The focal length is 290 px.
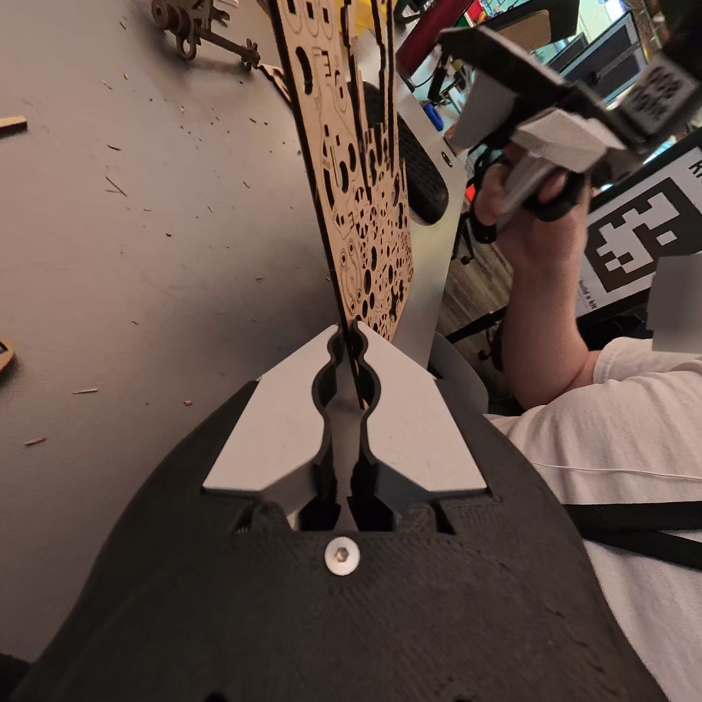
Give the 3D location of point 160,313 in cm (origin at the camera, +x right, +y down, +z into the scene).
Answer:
(-8.0, -1.6, 12.4)

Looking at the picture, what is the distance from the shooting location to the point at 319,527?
0.135m

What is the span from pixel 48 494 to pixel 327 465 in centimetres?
8.3

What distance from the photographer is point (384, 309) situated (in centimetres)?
18.8

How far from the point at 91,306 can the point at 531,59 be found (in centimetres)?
28.2

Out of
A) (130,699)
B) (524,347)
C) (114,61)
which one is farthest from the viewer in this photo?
(524,347)

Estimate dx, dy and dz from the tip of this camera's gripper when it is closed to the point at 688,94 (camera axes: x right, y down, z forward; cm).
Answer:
(21.6, -14.9, 3.5)

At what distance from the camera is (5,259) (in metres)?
0.098

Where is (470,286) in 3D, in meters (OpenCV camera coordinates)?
(0.984, -0.530, 2.419)

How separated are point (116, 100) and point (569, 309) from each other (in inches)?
15.59

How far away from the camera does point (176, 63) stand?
0.183 m

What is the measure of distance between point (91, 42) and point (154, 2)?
48 mm

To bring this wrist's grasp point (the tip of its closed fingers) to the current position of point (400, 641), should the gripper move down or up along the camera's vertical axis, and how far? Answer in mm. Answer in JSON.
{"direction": "down", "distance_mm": 55}

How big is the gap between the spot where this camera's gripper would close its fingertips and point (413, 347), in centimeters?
10.7

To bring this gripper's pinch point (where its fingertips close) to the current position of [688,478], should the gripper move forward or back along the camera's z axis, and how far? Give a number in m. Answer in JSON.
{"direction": "forward", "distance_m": 0.045}

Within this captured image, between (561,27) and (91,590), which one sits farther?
(561,27)

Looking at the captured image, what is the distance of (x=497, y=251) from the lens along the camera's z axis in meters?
3.433

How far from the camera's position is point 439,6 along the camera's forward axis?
625 mm

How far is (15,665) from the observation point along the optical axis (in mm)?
71

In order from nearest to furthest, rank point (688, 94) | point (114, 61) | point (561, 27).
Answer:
point (114, 61)
point (688, 94)
point (561, 27)

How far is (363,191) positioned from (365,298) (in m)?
0.049

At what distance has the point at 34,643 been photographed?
0.075 meters

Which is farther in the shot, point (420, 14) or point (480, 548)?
point (420, 14)

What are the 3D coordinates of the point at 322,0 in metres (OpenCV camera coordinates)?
(-0.009, -0.110, 0.092)

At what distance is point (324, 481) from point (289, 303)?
4.65 inches

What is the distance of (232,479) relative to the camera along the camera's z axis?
0.066 m

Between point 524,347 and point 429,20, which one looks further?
point 429,20
